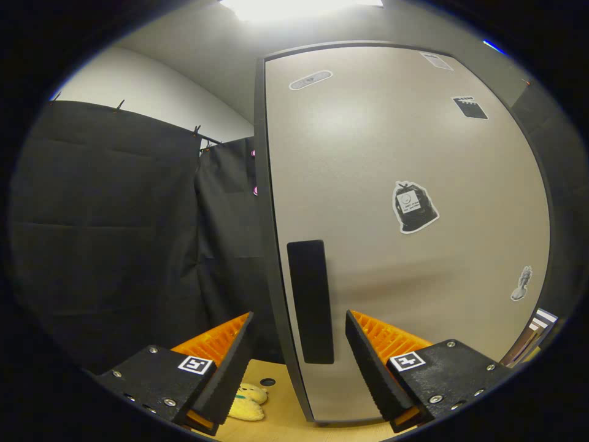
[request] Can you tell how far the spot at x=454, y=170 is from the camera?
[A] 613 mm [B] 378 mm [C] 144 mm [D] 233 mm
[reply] C
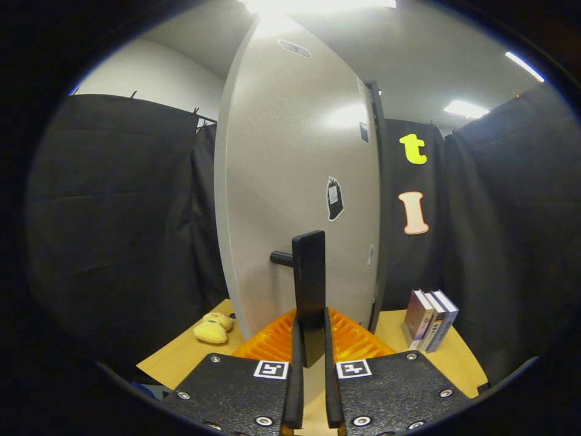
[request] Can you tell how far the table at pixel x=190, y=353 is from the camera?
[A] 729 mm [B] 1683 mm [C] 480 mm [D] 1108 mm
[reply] C
